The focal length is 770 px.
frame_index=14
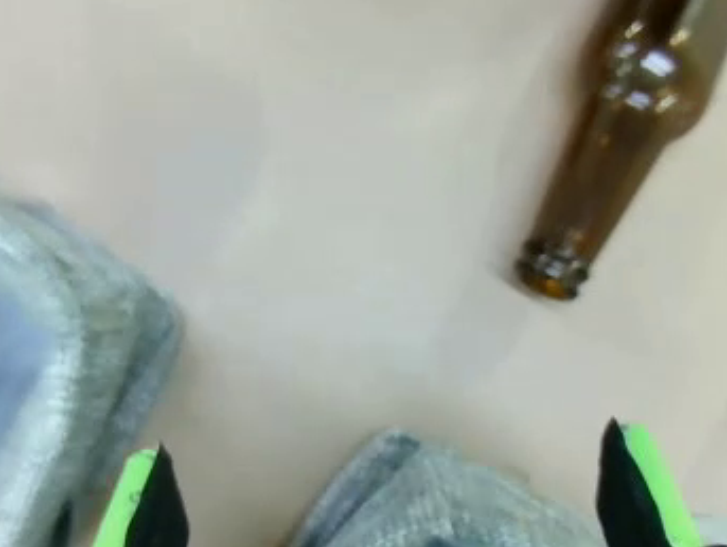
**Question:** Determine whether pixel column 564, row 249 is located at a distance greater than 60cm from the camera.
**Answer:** No.

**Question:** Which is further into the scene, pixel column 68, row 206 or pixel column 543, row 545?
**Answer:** Pixel column 68, row 206.

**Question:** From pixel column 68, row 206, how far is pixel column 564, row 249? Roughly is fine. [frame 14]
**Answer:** 18cm.

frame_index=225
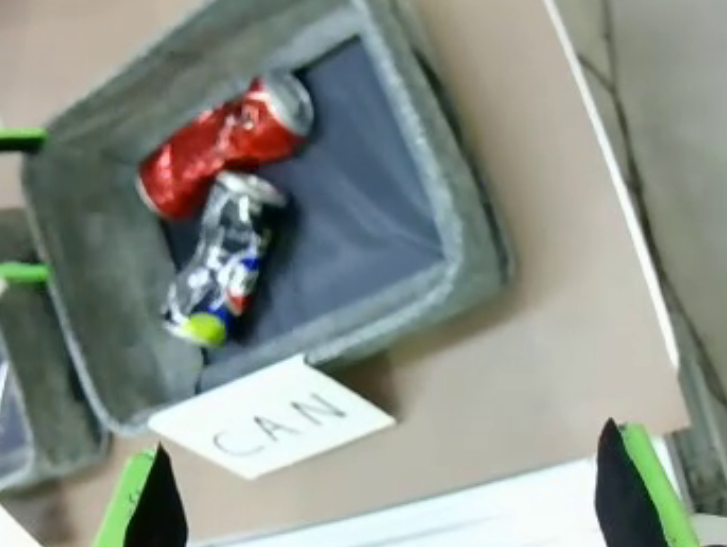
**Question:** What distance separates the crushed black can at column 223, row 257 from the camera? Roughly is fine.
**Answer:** 50cm.

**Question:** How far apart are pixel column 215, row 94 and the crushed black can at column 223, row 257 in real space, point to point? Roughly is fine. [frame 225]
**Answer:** 12cm.

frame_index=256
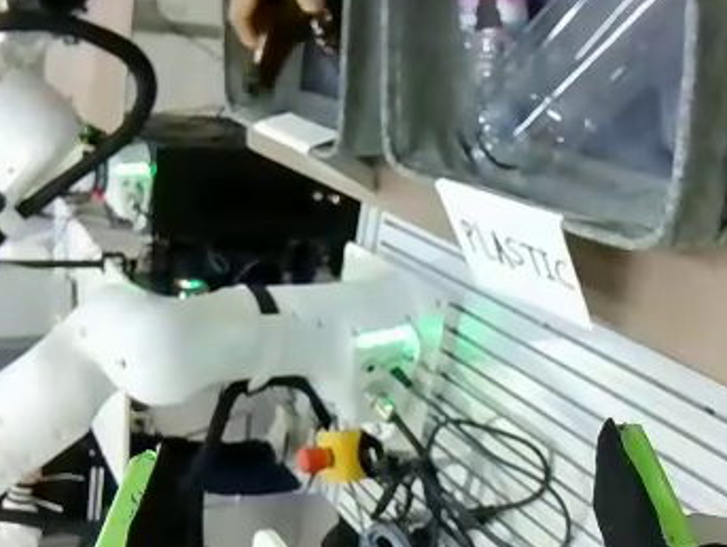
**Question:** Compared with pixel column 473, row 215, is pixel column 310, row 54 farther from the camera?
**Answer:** Yes.

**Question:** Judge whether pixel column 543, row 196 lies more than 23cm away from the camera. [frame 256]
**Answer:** Yes.

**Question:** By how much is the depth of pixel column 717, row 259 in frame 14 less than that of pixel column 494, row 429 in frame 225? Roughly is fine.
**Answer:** 16cm.

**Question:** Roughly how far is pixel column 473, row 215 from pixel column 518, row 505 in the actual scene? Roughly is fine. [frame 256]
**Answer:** 41cm.

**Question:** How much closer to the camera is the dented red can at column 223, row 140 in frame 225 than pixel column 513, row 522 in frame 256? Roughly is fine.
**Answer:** 31cm.

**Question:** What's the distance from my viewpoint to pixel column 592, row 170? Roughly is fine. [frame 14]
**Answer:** 26cm.

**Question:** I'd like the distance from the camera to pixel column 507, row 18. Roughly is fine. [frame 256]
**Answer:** 55cm.

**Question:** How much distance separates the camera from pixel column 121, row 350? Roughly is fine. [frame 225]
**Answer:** 54cm.

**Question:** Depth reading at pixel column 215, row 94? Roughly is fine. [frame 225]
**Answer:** 54cm.

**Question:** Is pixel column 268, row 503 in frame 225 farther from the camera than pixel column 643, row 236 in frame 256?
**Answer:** Yes.

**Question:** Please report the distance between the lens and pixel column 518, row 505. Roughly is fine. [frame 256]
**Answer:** 81cm.

